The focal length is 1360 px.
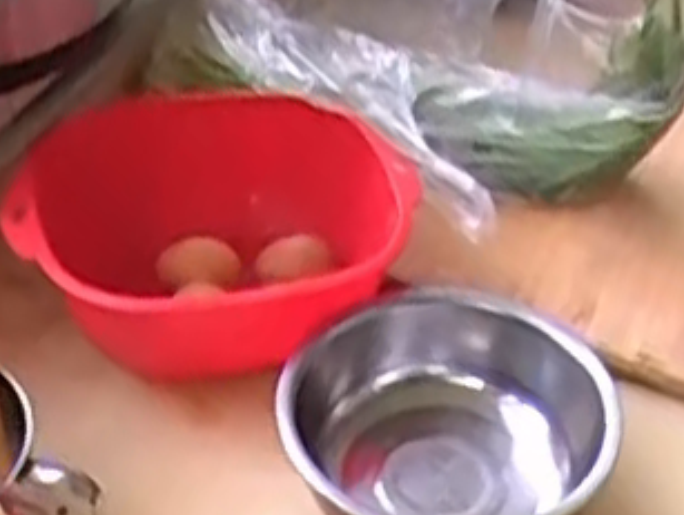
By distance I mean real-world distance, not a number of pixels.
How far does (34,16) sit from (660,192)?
48.8 cm

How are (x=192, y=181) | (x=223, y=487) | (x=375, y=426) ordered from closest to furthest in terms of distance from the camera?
(x=223, y=487) < (x=375, y=426) < (x=192, y=181)

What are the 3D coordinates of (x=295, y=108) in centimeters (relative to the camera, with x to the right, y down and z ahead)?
(-3.0, -9.7, 89.5)

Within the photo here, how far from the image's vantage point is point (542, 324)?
80.4 centimetres

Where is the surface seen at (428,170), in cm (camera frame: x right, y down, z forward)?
(5.5, -5.5, 85.8)

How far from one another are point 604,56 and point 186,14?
1.109 ft

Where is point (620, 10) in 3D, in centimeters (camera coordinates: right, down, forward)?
(18.1, -16.1, 88.1)

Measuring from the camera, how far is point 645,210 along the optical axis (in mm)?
941

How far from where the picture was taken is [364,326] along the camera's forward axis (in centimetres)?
74.6

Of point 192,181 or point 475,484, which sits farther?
point 192,181

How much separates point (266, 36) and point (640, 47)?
26.3 cm

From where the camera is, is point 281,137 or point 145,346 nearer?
point 145,346

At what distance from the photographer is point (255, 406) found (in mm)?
809

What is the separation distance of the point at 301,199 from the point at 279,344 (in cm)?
12.9

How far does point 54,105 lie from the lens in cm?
88.4

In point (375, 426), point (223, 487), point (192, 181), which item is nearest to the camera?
point (223, 487)

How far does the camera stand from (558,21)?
0.842 metres

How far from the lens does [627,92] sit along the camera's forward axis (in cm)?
85.7

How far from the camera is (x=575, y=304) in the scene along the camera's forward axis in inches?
35.82

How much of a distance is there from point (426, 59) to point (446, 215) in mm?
114

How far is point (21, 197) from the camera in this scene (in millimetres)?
808

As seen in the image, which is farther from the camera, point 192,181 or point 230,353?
point 192,181

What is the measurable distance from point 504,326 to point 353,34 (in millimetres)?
267
